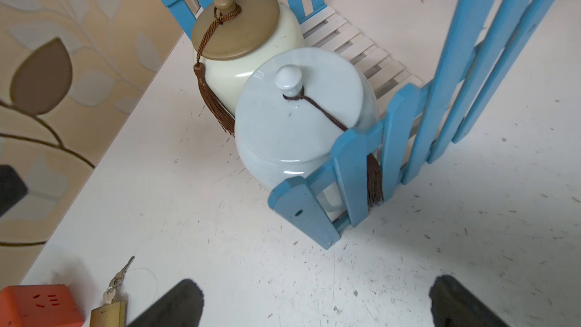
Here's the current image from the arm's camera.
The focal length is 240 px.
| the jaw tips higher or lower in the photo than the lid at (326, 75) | Lower |
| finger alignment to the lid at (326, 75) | 1 centimeter right, 6 centimeters up |
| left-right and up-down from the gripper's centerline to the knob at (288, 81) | 2 centimeters left, 6 centimeters up |
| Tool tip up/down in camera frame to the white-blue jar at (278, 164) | Up |
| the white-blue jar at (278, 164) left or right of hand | Left |
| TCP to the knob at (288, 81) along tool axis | 11 centimeters |
